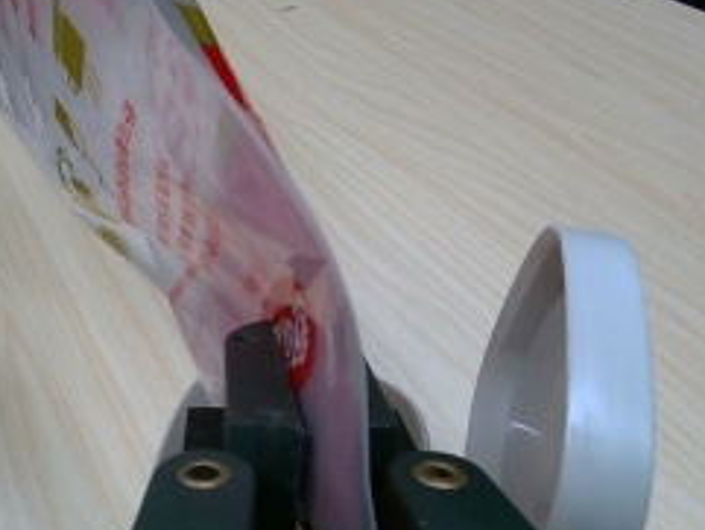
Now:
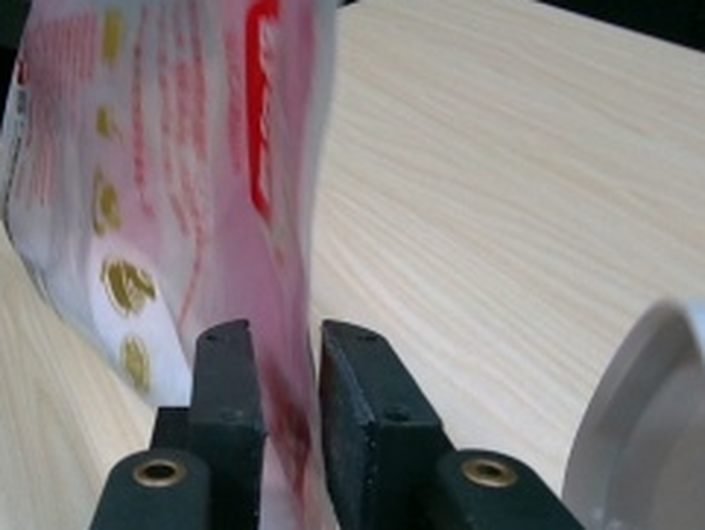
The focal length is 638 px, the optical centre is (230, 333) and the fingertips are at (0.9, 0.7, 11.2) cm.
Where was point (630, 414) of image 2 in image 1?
[528, 332]
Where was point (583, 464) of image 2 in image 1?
[491, 378]
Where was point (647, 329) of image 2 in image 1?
[537, 257]
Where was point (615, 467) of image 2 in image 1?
[518, 379]
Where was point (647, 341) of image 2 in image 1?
[538, 267]
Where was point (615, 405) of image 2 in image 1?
[516, 325]
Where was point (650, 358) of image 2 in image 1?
[542, 283]
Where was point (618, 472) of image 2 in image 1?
[520, 384]
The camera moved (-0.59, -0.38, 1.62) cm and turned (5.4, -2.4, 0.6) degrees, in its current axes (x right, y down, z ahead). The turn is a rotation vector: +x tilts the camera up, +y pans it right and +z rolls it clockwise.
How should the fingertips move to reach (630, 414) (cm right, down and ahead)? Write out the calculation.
Match in image 1: (528, 332)
Lens distortion: small
Without the rotation = (528, 332) rotated by (-5.4, 2.4, -0.6) degrees = (563, 390)
Parallax in x = 563 - 630 = -67 px
Pixels from centre = 563 - 230 = 333 px
Depth = (focal length × move right - pixels from centre × move ahead) / parallax = (638 × (-0.59) - 333 × 1.62) / (-67) = (-376.42 - 539.46) / (-67) = -915.88 / (-67) = 13.7 cm
Right of the camera = (x - centre x) × depth / focal length = (630 - 230) × 13.7 / 638 = 8.6 cm
Down from the camera = (y - centre y) × depth / focal length = (414 - 333) × 13.7 / 638 = 1.7 cm
From the fingertips = (right, down, depth) - fingertips = (8.6, 1.7, 13.7) - (0.9, 0.7, 11.2) = (7.7, 1.0, 2.5) cm
Would the fingertips close on that exact spot? no
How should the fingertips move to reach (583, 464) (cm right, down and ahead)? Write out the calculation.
Match in image 1: (491, 378)
Lens distortion: small
Without the rotation = (491, 378) rotated by (-5.4, 2.4, -0.6) degrees = (527, 437)
Parallax in x = 527 - 583 = -56 px
Pixels from centre = 527 - 230 = 297 px
Depth = (focal length × move right - pixels from centre × move ahead) / parallax = (638 × (-0.59) - 297 × 1.62) / (-56) = (-376.42 - 481.14) / (-56) = -857.56 / (-56) = 15.3 cm
Right of the camera = (x - centre x) × depth / focal length = (583 - 230) × 15.3 / 638 = 8.5 cm
Down from the camera = (y - centre y) × depth / focal length = (464 - 333) × 15.3 / 638 = 3.1 cm
From the fingertips = (right, down, depth) - fingertips = (8.5, 3.1, 15.3) - (0.9, 0.7, 11.2) = (7.6, 2.4, 4.1) cm
Would the fingertips close on that exact spot? no
